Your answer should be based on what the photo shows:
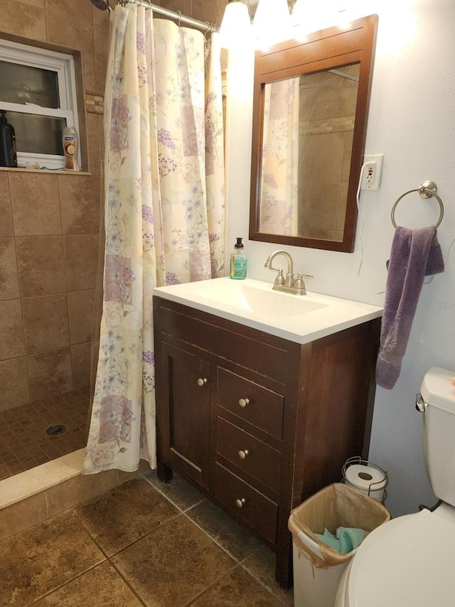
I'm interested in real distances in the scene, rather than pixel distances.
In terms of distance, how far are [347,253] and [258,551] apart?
1151mm

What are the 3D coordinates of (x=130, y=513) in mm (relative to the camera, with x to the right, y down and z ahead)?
(-403, 869, 1677)

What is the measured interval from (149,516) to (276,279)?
1.10 meters

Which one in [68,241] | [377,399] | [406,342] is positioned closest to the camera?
[406,342]

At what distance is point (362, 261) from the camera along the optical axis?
1.47 metres

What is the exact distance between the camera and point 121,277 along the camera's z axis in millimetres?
1628

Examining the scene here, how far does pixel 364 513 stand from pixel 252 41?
1787 millimetres

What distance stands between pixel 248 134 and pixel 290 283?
700 mm

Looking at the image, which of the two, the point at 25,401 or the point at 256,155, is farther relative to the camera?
the point at 25,401

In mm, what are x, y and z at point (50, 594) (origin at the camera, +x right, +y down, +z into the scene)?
(-581, 956, 1336)

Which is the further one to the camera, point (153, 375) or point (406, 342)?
point (153, 375)

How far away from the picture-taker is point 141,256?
5.20 feet

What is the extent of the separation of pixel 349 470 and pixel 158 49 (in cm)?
172

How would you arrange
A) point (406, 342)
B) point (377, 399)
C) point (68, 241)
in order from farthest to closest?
point (68, 241), point (377, 399), point (406, 342)

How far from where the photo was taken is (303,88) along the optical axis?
1.53 m

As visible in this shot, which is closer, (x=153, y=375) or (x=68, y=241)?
(x=153, y=375)

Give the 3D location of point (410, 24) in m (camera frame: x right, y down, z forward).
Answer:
(0.56, -0.85, 1.23)

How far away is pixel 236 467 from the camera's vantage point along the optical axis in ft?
4.72

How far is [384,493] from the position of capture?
1.35 metres

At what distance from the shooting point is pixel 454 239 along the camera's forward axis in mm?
1225

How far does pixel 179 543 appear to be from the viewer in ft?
5.04

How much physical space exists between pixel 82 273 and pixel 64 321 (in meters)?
0.30

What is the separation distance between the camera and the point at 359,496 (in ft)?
4.23
